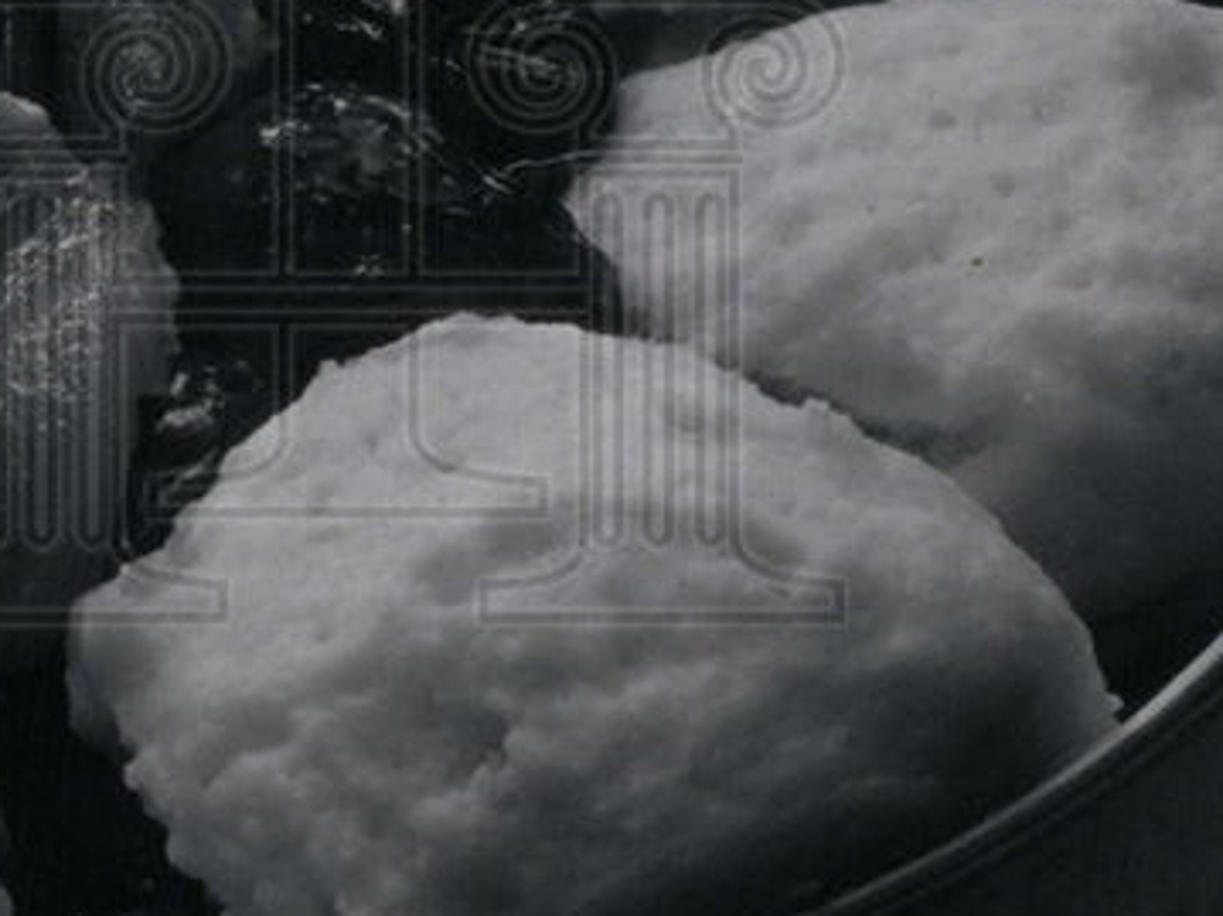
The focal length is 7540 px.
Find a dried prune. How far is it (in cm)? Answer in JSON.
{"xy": [355, 233], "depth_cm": 57.8}
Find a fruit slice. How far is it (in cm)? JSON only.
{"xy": [15, 406], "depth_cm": 56.3}
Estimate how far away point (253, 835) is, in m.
0.540
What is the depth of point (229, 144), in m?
0.585
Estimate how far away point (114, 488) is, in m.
0.564
